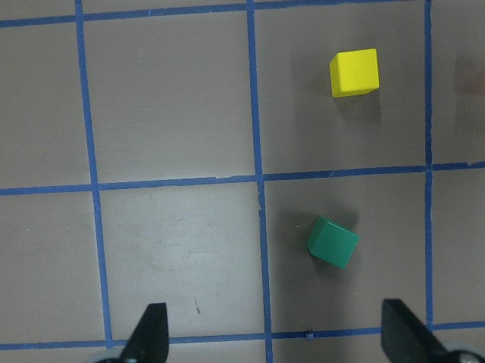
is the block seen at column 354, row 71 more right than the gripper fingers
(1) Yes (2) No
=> 1
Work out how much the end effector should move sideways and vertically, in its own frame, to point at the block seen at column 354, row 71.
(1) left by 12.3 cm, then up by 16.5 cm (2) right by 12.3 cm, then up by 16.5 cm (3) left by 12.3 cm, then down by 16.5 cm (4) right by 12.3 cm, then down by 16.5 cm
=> 2
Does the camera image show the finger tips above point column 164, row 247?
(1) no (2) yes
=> 1
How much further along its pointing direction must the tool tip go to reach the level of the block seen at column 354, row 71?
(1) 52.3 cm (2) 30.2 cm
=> 2
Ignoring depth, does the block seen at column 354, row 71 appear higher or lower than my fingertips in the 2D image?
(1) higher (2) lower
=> 1
